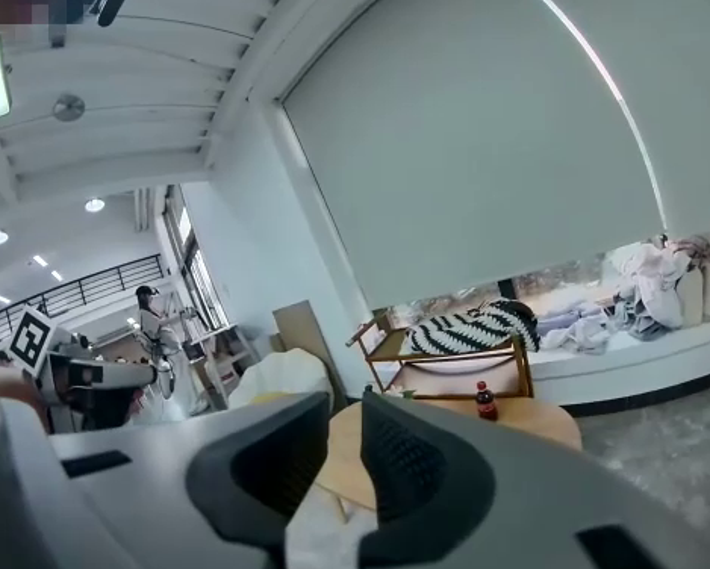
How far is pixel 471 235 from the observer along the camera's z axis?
1088mm

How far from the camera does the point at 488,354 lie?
3.375 ft

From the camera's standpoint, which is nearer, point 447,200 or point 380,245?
point 447,200

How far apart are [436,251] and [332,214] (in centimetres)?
79.4

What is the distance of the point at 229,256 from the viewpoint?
2404mm

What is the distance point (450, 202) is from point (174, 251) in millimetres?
6910

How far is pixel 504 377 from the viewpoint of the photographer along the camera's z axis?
32.73 inches

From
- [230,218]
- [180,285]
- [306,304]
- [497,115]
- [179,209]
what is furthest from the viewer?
[180,285]

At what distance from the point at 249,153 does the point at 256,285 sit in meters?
1.237

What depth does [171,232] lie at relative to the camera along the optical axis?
16.750 ft

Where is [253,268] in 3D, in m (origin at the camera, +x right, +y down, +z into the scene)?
(-0.995, -0.155, 2.119)

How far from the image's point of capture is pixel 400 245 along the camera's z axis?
1.358m

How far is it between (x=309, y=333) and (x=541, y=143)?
192.4 cm

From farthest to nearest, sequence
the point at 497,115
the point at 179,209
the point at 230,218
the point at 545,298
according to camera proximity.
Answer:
the point at 179,209
the point at 230,218
the point at 545,298
the point at 497,115

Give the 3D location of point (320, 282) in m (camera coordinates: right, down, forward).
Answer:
(-0.245, -0.016, 1.587)

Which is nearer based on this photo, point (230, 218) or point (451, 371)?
point (451, 371)

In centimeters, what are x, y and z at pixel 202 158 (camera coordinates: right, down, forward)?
(-167.9, -139.3, 202.6)

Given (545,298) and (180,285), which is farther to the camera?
(180,285)

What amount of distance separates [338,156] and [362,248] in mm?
651

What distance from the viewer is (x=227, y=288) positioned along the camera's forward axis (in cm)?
269.4

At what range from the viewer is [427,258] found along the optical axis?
127.7 centimetres

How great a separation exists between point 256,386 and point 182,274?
5.395 m

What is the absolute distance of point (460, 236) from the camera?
1126 mm
